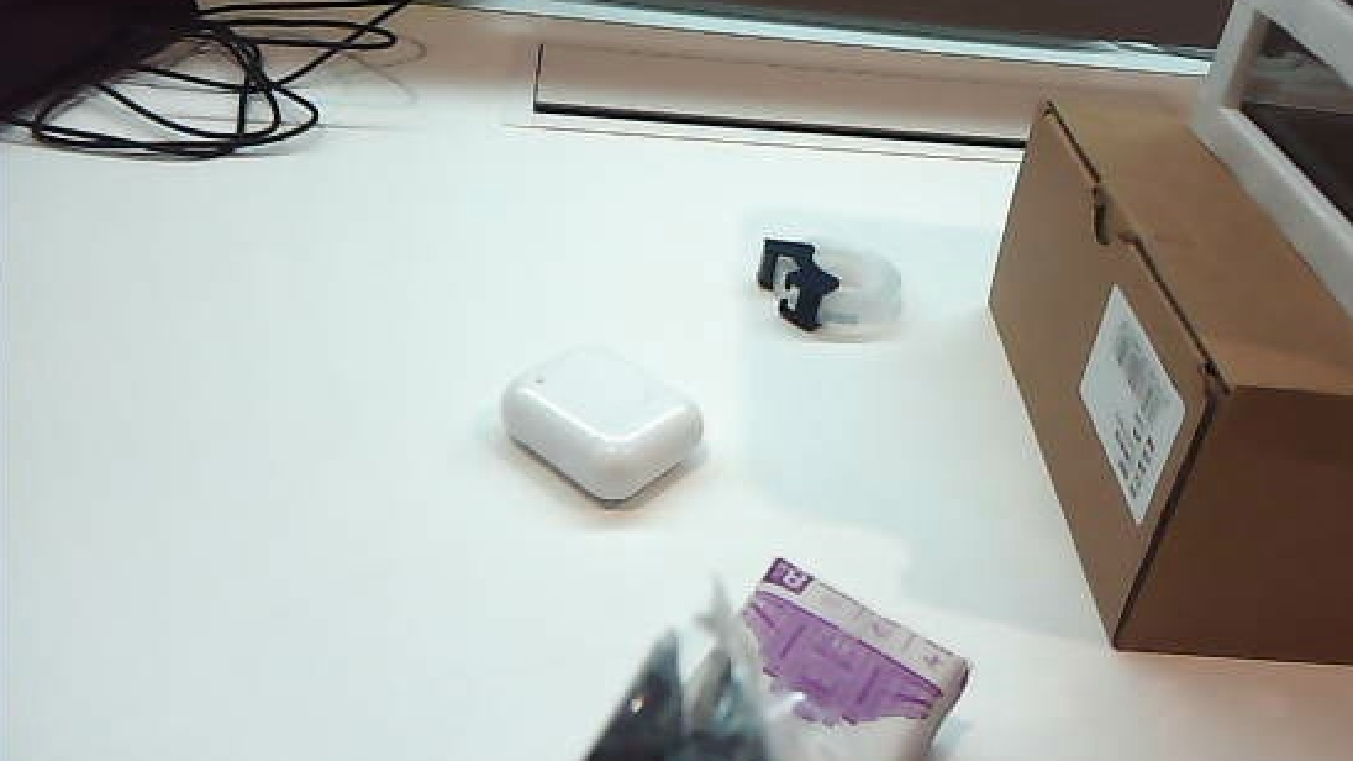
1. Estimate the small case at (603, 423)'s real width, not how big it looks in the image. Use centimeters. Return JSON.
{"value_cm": 5.4}
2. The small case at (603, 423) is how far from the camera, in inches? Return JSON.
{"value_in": 12.7}
